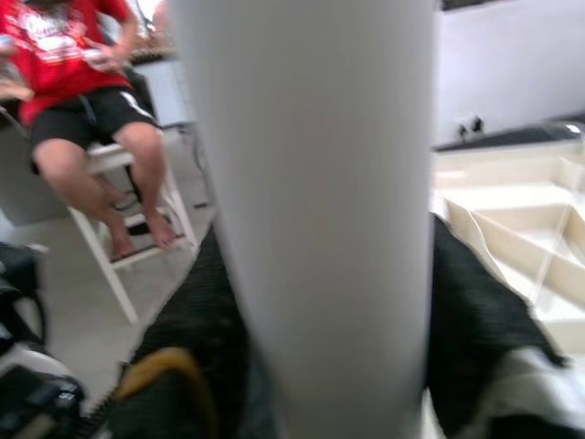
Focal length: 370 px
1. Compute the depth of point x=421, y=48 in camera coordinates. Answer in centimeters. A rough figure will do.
Approximately 5 cm.
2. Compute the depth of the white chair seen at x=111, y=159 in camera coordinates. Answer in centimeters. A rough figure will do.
Approximately 110 cm.
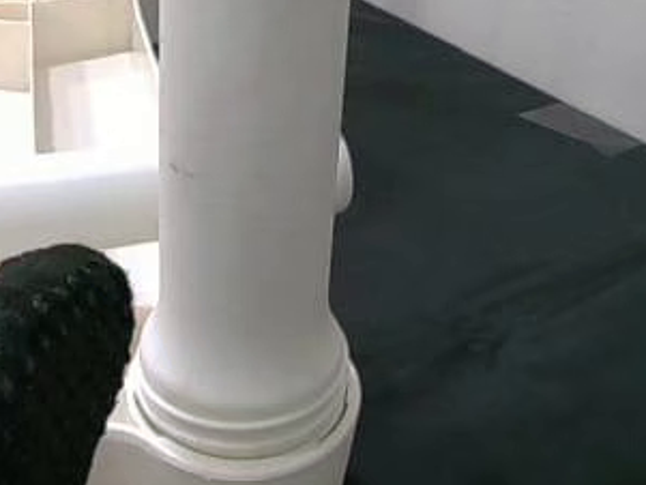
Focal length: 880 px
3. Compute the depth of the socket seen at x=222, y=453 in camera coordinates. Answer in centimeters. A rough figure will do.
Approximately 20 cm.
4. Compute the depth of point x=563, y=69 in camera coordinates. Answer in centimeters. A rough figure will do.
Approximately 49 cm.
